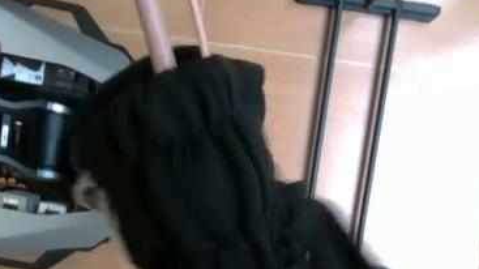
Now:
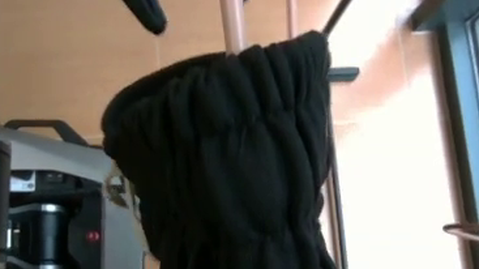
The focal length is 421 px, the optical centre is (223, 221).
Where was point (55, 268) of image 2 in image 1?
[54, 175]
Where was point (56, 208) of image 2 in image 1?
[64, 109]
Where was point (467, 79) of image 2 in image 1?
out of view
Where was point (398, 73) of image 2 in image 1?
out of view
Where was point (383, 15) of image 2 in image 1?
out of view
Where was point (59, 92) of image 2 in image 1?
out of view
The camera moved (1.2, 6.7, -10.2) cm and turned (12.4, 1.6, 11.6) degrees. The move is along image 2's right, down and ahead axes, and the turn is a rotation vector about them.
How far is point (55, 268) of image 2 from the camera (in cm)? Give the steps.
Same point in image 1: (54, 175)
Lens distortion: small
Corrected for the turn = (54, 175) rotated by (-12.4, -1.6, -11.6) degrees = (42, 303)
Disparity in y = 303 - 268 = 35 px
Pixels from centre = 303 - 221 = 82 px
Depth = (focal length * move down - pixels from centre * move ahead) / disparity = (421 * 6.7 - 82 * (-10.2)) / 35 = (2820.7 - (-836.4)) / 35 = 3657.1 / 35 = 104.5 cm
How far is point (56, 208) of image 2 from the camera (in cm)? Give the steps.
Same point in image 1: (64, 109)
Lens distortion: small
Corrected for the turn = (64, 109) rotated by (-12.4, -1.6, -11.6) degrees = (45, 236)
Disparity in y = 236 - 208 = 28 px
Pixels from centre = 236 - 221 = 15 px
Depth = (focal length * move down - pixels from centre * move ahead) / disparity = (421 * 6.7 - 15 * (-10.2)) / 28 = (2820.7 - (-153)) / 28 = 2973.7 / 28 = 106.2 cm
